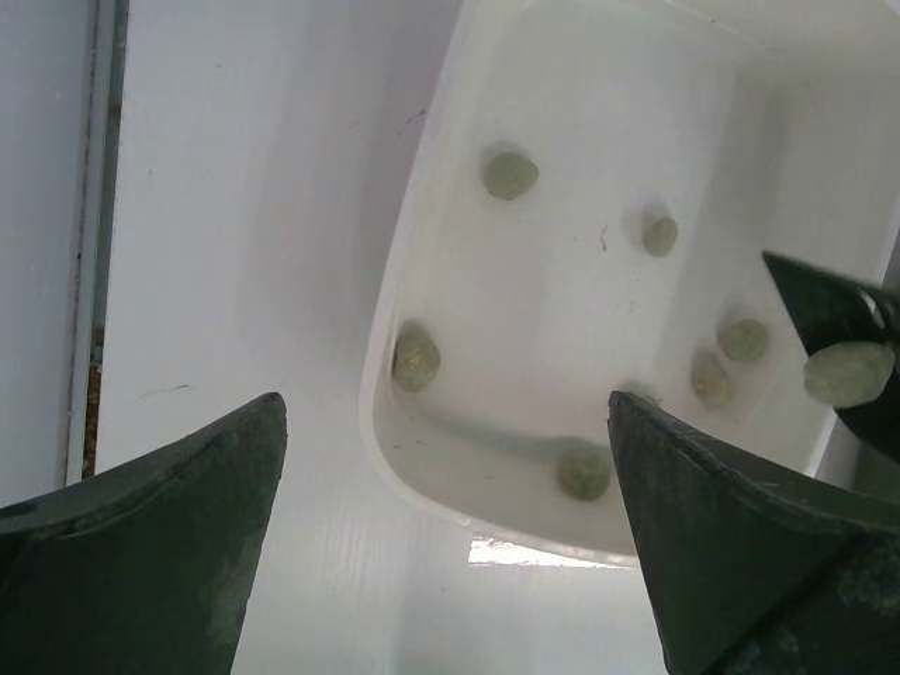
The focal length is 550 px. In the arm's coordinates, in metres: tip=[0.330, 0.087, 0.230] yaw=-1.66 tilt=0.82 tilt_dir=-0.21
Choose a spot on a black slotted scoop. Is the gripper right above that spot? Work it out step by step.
Black slotted scoop: at (833, 308)
Where the gripper would land: (410, 348)
Error right in the image: about 0.171 m
Error up in the image: about 0.025 m
Image right, in the arm's axes = (cos(yaw), sin(yaw)) = (cos(-1.66), sin(-1.66)) = (-0.089, -0.996)
Image up, in the arm's axes = (-sin(yaw), cos(yaw)) = (0.996, -0.089)
Move = error right * image right + error up * image up = 0.171 * (-0.089, -0.996) + 0.025 * (0.996, -0.089) = (0.010, -0.173) m
Target = tip + move = (0.330, 0.087) + (0.010, -0.173) = (0.340, -0.086) m
Distance to move = sqrt(0.010^2 + (-0.173)^2) = 0.173 m
Lined up (within 0.02 m)? 0.173 >= 0.02, so no
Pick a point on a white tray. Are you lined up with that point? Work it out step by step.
White tray: at (741, 120)
Where the gripper would land: (410, 348)
Error right in the image: about 0.232 m
Error up in the image: about 0.154 m
Image right, in the arm's axes = (cos(yaw), sin(yaw)) = (cos(-1.66), sin(-1.66)) = (-0.089, -0.996)
Image up, in the arm's axes = (-sin(yaw), cos(yaw)) = (0.996, -0.089)
Move = error right * image right + error up * image up = 0.232 * (-0.089, -0.996) + 0.154 * (0.996, -0.089) = (0.133, -0.245) m
Target = tip + move = (0.330, 0.087) + (0.133, -0.245) = (0.463, -0.158) m
Distance to move = sqrt(0.133^2 + (-0.245)^2) = 0.279 m
Lined up (within 0.02 m)? 0.279 >= 0.02, so no
